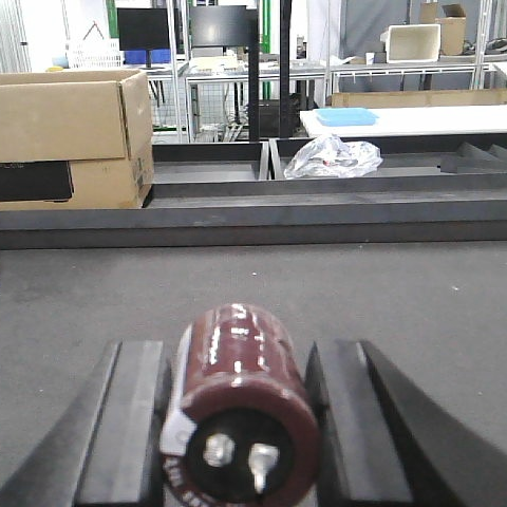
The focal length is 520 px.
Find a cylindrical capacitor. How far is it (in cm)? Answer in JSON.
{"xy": [241, 437], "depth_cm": 8.8}
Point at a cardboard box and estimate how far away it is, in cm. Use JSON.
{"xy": [86, 118], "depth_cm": 88.7}
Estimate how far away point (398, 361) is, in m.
0.62
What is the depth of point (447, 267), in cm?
83.1
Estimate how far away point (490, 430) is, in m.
0.52
